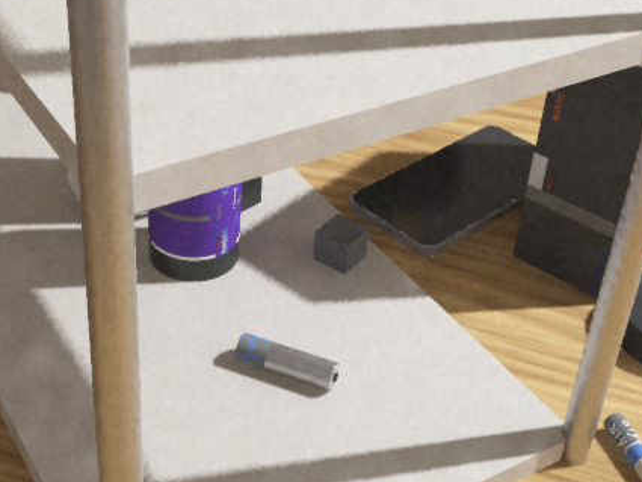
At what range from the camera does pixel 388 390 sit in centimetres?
53.6

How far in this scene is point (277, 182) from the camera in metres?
0.67

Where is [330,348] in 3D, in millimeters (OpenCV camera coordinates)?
(4, 54, 557)

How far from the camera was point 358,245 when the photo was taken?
1.978 feet

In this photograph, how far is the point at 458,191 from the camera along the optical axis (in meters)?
0.69

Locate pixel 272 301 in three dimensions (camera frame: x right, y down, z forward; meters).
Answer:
(-0.026, 0.032, 0.582)

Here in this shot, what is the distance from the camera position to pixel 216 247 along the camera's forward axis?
0.58 m

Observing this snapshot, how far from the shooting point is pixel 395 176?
69.6 cm

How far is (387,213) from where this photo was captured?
0.66 metres

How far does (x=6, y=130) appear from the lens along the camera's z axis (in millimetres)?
699
